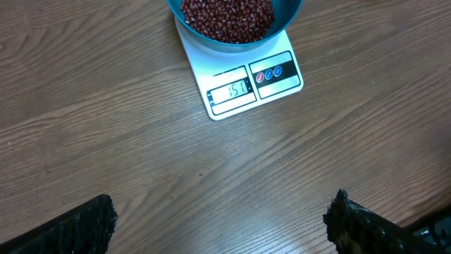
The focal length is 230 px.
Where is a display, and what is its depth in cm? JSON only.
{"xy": [234, 90], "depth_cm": 33.6}
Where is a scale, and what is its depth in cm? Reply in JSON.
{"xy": [246, 78], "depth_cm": 33.7}
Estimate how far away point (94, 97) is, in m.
0.336
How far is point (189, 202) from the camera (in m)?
0.333
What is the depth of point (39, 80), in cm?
33.2
